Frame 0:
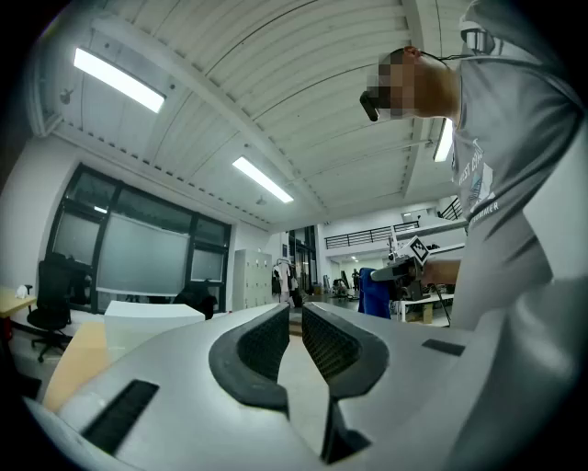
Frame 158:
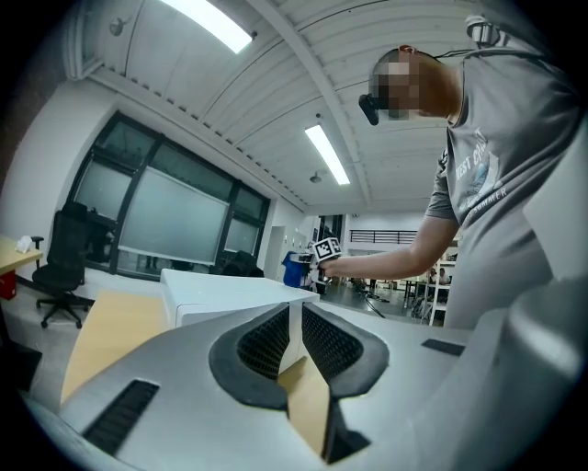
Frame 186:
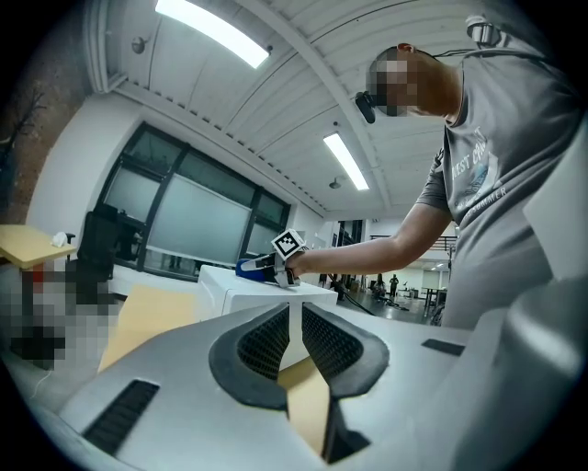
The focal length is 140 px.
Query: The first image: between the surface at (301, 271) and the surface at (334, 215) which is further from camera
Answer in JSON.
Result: {"value": "surface at (301, 271)"}
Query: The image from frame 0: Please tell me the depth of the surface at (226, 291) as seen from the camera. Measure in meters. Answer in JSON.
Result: {"value_m": 3.00}
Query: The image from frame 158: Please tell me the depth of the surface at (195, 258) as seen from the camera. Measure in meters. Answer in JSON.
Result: {"value_m": 2.19}
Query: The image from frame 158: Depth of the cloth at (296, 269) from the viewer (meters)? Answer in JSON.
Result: {"value_m": 0.56}
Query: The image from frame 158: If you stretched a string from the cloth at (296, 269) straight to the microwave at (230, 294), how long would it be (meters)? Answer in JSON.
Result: {"value_m": 0.31}
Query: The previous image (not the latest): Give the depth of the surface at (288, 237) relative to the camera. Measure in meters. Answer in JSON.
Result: {"value_m": 3.05}
